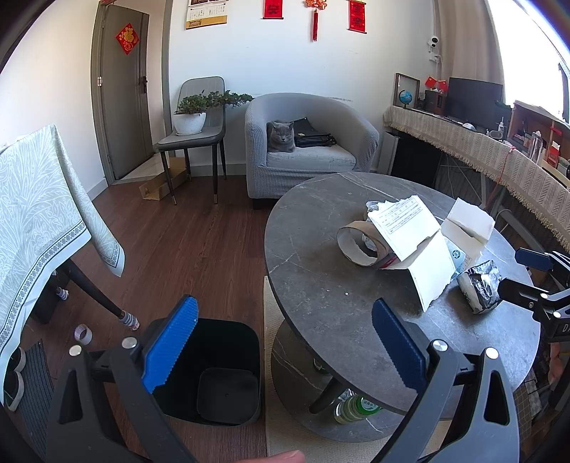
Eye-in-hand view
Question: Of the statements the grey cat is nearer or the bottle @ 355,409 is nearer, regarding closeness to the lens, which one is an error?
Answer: the grey cat is nearer

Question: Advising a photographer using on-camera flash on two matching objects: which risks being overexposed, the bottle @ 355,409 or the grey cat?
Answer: the bottle

